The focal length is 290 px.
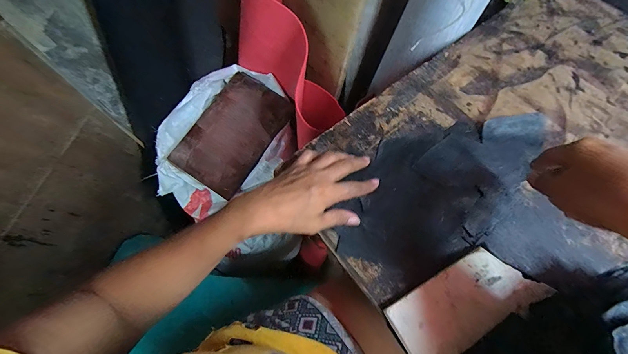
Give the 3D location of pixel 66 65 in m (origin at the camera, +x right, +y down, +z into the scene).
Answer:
(-0.521, -0.235, 0.620)

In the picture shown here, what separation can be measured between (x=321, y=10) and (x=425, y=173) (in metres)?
0.394

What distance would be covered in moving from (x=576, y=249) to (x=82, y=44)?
0.894m

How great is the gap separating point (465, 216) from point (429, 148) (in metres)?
0.099

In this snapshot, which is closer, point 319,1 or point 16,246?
point 319,1

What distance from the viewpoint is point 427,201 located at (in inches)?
14.10

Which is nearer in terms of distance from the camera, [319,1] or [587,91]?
[587,91]

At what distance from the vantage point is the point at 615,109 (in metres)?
0.412

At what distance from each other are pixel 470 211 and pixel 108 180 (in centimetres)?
90.5

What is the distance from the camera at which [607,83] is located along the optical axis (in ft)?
1.416

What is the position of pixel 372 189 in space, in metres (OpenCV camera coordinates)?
(0.073, 0.015, 0.365)

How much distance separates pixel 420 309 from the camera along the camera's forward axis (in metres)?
0.304

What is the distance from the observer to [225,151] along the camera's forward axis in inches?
27.74

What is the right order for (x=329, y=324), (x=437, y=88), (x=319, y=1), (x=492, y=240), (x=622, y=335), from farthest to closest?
1. (x=319, y=1)
2. (x=437, y=88)
3. (x=329, y=324)
4. (x=492, y=240)
5. (x=622, y=335)

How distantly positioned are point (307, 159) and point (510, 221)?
258 mm

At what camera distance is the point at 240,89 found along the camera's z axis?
0.741m

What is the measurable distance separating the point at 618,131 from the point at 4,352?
2.166 feet

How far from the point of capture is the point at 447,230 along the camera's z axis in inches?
13.68

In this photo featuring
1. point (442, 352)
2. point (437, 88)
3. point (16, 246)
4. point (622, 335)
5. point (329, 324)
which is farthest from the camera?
point (16, 246)

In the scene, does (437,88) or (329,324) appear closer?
(329,324)

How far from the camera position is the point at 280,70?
2.254ft

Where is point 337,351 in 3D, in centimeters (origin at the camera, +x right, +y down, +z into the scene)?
(3.0, 22.2, 37.4)

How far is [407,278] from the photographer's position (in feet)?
1.123
